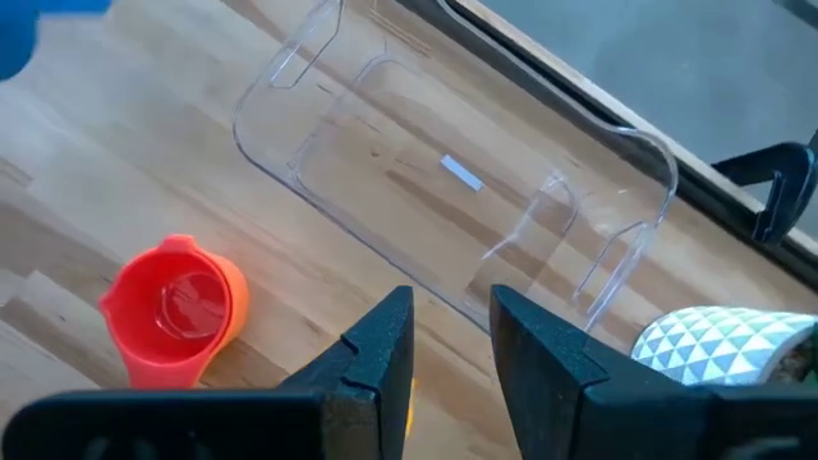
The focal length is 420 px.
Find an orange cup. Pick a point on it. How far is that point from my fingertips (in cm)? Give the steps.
Where the fingertips would meet: pixel (457, 302), depth ≈ 10.9 cm
Orange cup: pixel (174, 302), depth ≈ 31.5 cm
Ahead = object depth − fingertip depth = 31.5 − 10.9 = 20.6 cm
Right of the fingertips ≈ -19.6 cm
Down from the fingertips ≈ 3.5 cm
Total distance = √(ahead² + right² + down²) = √(20.6² + (-19.6)² + 3.5²) = 28.6 cm
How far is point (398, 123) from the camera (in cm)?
36.4
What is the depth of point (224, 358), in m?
0.332
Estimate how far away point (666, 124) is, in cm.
129.1
